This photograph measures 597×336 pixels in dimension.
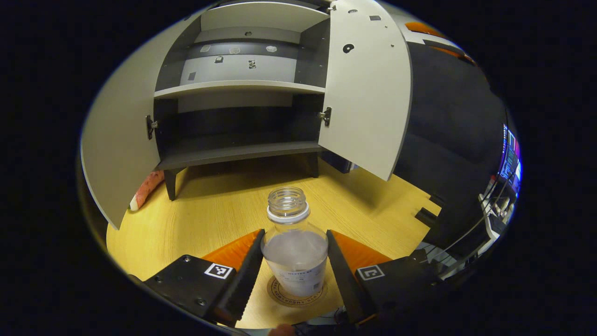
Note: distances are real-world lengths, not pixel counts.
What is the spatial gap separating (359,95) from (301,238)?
12.36 inches

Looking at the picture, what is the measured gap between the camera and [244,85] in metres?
0.253

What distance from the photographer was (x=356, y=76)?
0.253 metres

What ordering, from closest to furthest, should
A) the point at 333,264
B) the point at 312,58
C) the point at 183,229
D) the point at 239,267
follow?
the point at 239,267, the point at 333,264, the point at 183,229, the point at 312,58

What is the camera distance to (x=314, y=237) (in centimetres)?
11.6

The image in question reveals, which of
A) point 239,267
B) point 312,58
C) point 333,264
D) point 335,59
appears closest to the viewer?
point 239,267

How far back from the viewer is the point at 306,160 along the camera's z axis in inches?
18.30

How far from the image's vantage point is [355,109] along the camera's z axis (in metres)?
0.282

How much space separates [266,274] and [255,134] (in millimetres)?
448

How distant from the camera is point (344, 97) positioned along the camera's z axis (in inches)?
11.81

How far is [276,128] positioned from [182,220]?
485mm

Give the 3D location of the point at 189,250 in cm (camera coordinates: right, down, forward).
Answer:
(-20.6, 17.3, 18.6)

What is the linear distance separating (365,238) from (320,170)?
0.313m

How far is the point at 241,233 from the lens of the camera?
0.839 ft

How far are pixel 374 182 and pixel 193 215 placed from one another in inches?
21.75

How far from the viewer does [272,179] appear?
445mm

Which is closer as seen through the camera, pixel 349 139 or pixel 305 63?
pixel 349 139

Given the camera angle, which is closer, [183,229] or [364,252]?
[364,252]

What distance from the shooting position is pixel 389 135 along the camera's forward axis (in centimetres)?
22.6

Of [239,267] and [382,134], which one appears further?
[382,134]

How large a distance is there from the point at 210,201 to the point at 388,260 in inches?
15.08

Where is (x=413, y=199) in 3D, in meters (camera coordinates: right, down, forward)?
(0.388, 0.111, 0.384)

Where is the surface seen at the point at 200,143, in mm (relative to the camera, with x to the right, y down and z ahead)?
(-287, -91, 369)
